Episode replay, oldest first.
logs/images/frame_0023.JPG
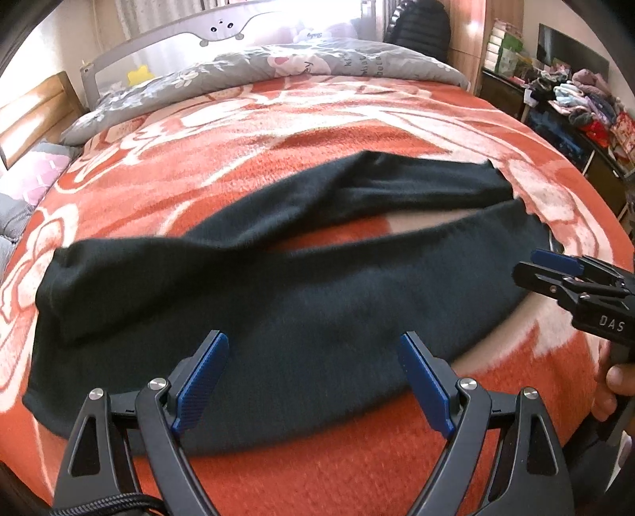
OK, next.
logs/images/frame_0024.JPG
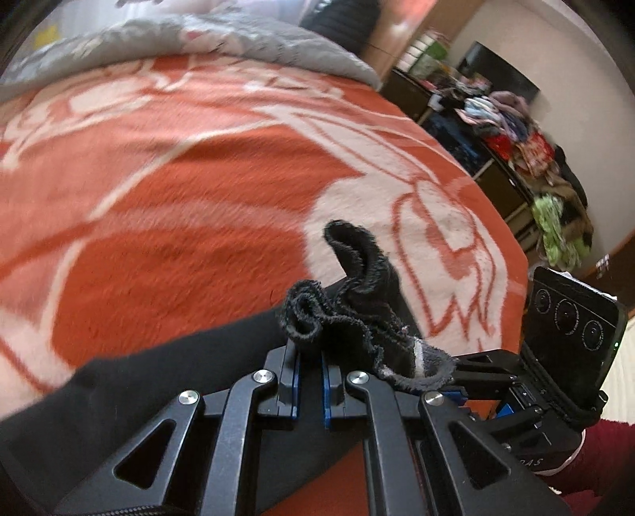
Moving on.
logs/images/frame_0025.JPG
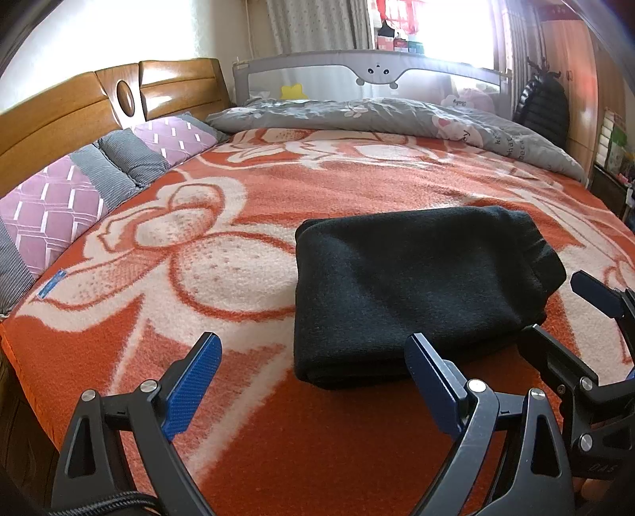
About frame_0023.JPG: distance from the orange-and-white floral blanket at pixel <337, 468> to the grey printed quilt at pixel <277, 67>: 1054 mm
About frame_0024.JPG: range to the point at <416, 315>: 277 mm
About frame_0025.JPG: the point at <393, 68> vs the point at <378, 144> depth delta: 364 mm
